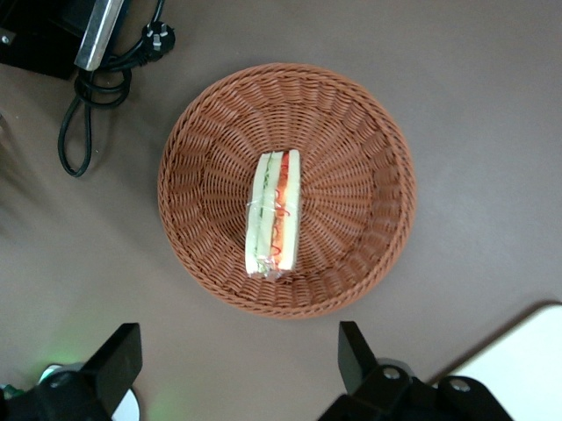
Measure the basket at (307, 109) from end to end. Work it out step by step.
Real size ≈ 28.9 cm
Endpoints: (159, 190), (414, 190)
Size in the image = 414 - 159 = 255 px
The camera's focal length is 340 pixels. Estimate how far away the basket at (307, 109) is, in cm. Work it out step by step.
Depth = focal length · real size / size in the image = 340 · 28.9 / 255 = 38.5 cm
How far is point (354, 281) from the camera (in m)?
0.404
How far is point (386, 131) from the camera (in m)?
0.355
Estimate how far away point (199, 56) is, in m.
0.416
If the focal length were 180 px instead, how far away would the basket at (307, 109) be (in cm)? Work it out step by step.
Depth = focal length · real size / size in the image = 180 · 28.9 / 255 = 20.4 cm
